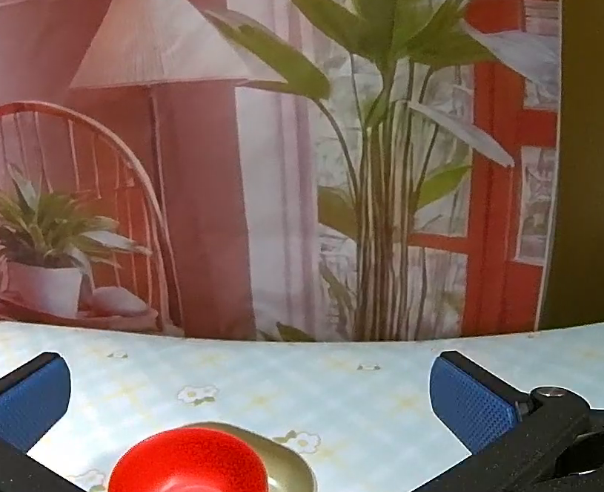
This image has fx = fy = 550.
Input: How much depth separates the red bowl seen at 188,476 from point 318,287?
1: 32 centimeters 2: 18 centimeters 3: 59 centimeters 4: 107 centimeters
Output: 1
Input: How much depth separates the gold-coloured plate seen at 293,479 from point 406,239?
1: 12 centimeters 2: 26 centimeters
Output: 2
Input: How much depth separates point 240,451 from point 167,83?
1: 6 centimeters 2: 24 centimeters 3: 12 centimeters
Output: 2
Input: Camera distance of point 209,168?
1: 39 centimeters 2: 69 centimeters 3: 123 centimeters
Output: 2
